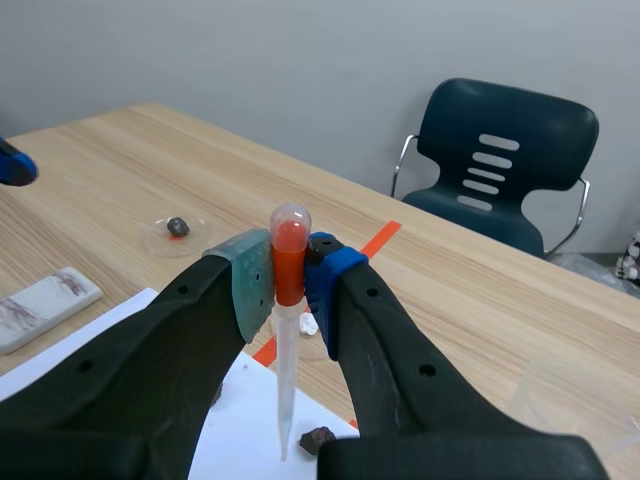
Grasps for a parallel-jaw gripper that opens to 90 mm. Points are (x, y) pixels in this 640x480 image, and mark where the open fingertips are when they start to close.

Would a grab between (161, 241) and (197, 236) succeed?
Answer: No

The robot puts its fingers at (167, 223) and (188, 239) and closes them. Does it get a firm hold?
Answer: Yes

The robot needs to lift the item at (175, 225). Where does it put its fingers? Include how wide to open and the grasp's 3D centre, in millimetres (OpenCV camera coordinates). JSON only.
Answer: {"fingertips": [[160, 233], [195, 228]], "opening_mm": 47, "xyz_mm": [-204, -10, 539]}

